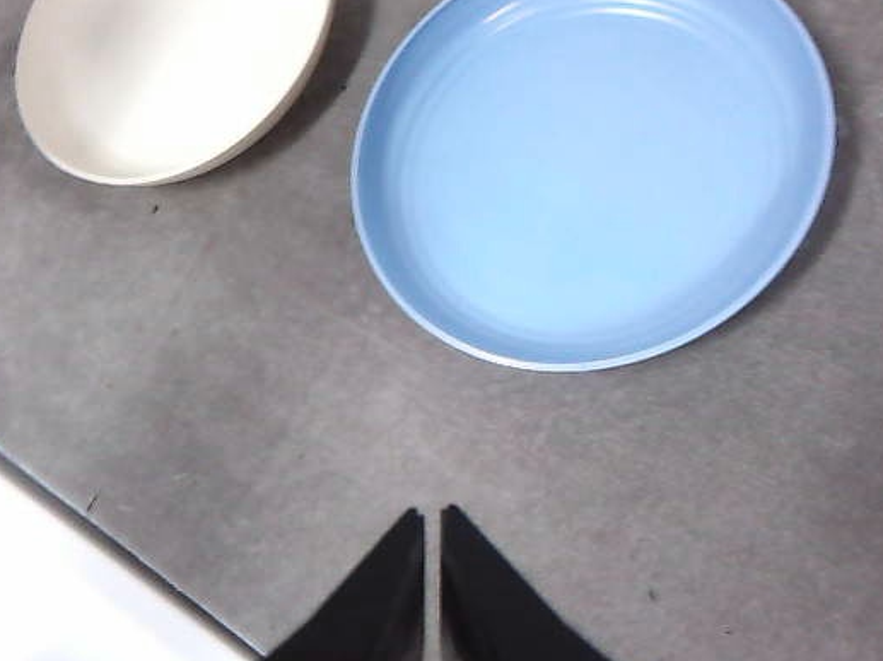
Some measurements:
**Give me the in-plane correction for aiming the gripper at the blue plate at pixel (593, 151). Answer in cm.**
Right by 7.3 centimetres, up by 3.0 centimetres.

